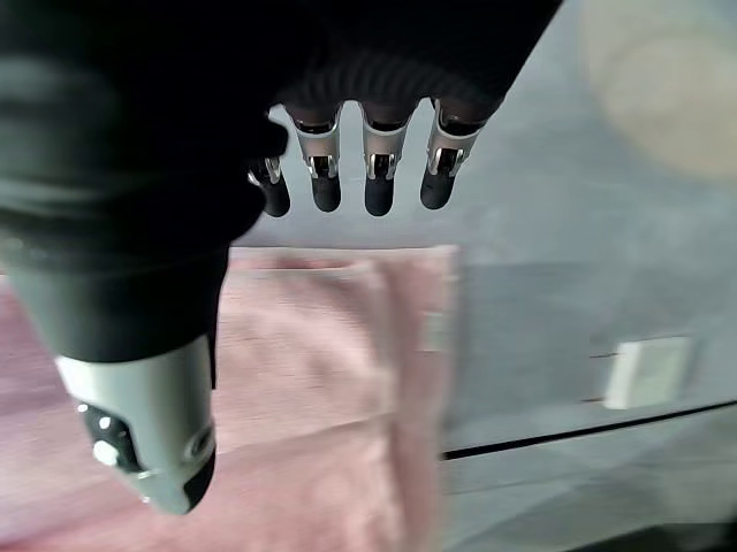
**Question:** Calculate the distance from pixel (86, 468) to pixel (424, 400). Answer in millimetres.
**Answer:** 305

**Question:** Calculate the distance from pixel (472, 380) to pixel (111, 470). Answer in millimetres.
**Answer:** 350

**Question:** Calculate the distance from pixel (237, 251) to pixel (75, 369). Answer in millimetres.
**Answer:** 225

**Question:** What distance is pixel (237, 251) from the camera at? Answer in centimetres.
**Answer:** 28.6

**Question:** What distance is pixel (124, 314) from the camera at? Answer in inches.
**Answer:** 2.5

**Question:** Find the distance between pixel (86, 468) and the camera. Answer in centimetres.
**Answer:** 29.5

